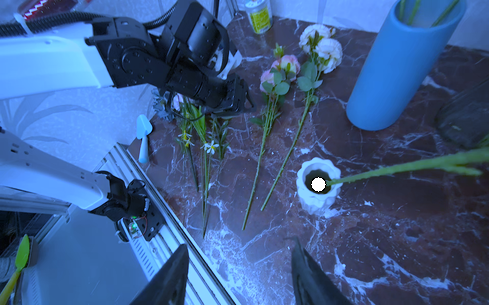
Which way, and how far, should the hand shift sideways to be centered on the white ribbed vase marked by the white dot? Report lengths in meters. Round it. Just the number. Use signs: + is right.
0.12
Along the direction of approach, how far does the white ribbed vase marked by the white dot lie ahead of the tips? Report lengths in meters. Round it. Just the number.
0.14
